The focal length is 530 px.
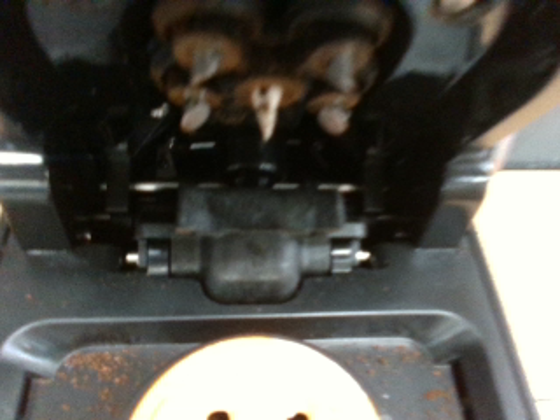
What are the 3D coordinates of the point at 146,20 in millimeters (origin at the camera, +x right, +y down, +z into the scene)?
(-20, -26, 74)

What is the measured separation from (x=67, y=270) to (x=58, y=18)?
6.6 centimetres

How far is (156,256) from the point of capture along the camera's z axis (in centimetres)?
12.4

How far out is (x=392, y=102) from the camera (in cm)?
10.8

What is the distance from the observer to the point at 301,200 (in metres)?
0.10

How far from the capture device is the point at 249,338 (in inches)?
4.32

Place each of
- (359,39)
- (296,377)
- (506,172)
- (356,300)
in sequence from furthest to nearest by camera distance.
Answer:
(506,172)
(356,300)
(296,377)
(359,39)

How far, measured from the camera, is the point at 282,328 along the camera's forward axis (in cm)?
12.4

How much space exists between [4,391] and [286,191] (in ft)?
0.23

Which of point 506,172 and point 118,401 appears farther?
point 506,172

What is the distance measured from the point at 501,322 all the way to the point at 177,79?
9.1 centimetres

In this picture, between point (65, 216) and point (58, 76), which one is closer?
point (58, 76)

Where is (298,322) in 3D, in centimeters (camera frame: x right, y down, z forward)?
(0.2, 2.6, 12.3)

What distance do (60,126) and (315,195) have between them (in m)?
0.05

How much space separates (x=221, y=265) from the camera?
0.12m

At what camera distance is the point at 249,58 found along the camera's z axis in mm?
76

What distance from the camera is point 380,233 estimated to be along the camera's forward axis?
146mm

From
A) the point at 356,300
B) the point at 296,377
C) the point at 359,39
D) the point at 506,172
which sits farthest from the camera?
the point at 506,172

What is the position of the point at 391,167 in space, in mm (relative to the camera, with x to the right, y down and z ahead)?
(27, -11, 142)

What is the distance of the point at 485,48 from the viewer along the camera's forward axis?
0.280 ft

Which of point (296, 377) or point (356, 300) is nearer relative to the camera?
point (296, 377)

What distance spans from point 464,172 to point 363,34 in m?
0.06

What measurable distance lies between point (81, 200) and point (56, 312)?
0.03m
